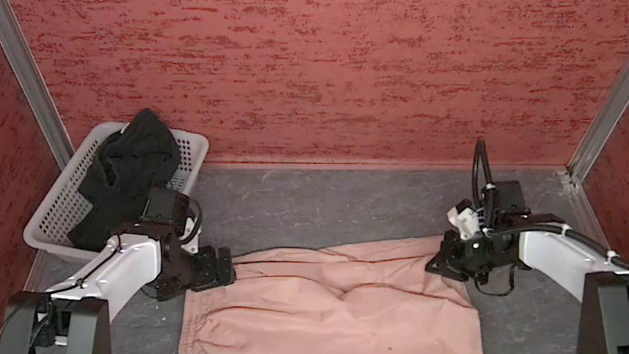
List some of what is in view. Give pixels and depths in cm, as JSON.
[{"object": "black shorts in basket", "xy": [141, 156], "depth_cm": 112.4}]
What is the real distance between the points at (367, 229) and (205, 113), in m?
0.430
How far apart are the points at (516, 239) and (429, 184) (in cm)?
47.4
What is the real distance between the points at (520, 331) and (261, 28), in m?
0.737
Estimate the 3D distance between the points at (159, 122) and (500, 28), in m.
0.713
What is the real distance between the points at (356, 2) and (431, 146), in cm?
40.7
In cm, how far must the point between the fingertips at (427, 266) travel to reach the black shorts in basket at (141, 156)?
62.9
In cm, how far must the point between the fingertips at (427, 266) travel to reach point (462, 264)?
10.6
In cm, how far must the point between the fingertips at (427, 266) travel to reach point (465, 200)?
14.2
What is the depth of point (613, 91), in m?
1.091
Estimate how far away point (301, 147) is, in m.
1.238
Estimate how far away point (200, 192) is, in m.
1.182
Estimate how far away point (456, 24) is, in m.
0.986
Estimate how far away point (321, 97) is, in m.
1.115
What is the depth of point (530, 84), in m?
1.095
